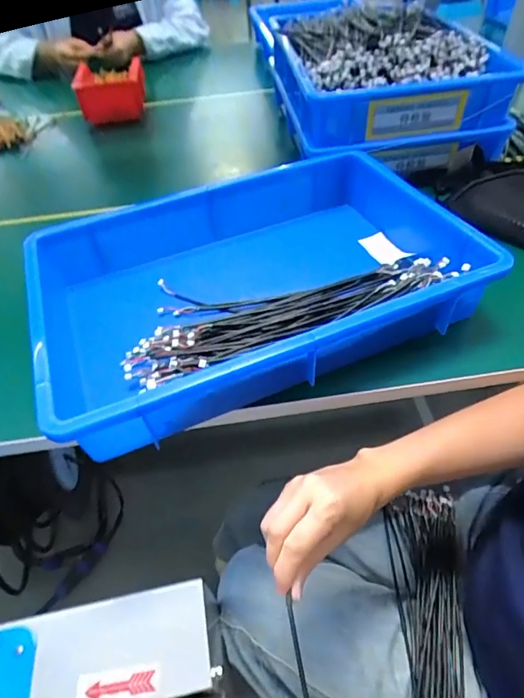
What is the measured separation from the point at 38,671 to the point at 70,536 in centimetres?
72.7

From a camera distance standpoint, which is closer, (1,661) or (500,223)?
(1,661)

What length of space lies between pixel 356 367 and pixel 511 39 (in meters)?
0.508

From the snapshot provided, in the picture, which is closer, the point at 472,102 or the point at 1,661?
the point at 1,661

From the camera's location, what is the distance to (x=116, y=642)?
14.92 inches

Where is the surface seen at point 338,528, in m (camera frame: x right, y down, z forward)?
(0.055, 0.130, 0.306)

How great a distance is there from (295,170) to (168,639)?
1.744 ft

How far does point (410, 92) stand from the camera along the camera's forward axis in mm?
529

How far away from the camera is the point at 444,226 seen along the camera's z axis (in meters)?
0.454

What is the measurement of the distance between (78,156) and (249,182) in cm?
107.9

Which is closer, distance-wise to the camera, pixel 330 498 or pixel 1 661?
pixel 330 498

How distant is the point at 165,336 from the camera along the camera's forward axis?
1.450 ft

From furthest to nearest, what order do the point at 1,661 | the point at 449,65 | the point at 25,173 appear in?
the point at 25,173 > the point at 449,65 > the point at 1,661

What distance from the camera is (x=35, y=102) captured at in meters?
1.245

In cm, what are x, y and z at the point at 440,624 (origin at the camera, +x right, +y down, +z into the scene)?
(17.9, 27.7, 42.6)

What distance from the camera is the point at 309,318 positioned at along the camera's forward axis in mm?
435

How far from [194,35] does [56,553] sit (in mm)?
1607

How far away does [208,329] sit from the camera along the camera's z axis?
0.441 meters

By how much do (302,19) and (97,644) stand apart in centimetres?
115.2

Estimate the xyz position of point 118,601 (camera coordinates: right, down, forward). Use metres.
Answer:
(-0.136, 0.238, 0.400)

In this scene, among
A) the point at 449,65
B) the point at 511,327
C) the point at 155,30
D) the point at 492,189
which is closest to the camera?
the point at 511,327

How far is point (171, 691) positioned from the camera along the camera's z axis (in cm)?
35.5

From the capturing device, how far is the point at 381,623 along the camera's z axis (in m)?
0.428
